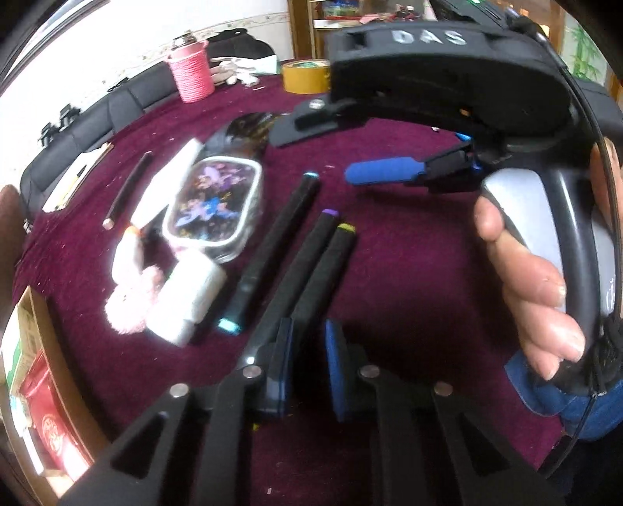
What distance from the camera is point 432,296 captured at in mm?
150

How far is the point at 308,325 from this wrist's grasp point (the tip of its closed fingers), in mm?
8

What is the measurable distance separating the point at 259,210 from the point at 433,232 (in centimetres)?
14.2

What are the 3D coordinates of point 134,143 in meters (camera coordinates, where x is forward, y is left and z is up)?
(0.335, 0.349, 0.235)

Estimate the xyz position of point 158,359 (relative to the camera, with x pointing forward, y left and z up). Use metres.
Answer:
(0.137, 0.110, -0.070)

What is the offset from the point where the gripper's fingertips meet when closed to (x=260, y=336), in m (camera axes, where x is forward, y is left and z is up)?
(0.003, 0.029, -0.009)

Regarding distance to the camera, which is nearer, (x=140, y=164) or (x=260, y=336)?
(x=260, y=336)

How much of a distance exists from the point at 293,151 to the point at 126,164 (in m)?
0.301

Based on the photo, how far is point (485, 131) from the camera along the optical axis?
0.244ft

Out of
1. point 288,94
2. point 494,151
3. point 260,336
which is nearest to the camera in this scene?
point 494,151

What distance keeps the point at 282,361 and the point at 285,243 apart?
0.103 m

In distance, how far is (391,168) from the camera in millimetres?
155

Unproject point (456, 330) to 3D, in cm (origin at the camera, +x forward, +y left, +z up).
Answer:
(13.6, -9.9, -4.6)

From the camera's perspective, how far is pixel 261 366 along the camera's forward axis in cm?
8.4

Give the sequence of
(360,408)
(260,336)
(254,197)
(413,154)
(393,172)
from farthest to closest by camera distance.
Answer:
(413,154) > (254,197) > (393,172) > (260,336) > (360,408)

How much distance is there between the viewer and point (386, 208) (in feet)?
0.636

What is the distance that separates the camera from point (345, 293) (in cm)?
15.7

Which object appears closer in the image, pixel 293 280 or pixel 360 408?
pixel 360 408

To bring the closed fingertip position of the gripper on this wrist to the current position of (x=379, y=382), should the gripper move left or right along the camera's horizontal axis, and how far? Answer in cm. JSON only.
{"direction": "right", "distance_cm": 2.3}

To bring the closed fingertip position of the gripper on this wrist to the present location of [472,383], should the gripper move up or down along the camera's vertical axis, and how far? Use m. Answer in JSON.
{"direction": "down", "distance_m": 0.044}

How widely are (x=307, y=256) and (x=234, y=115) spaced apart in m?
0.312

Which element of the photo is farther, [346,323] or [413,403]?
[346,323]

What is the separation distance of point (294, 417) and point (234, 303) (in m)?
0.079

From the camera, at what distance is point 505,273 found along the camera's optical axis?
8.6cm

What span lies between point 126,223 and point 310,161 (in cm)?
22.1

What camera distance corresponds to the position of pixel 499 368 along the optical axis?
116 millimetres

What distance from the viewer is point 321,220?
0.576 feet
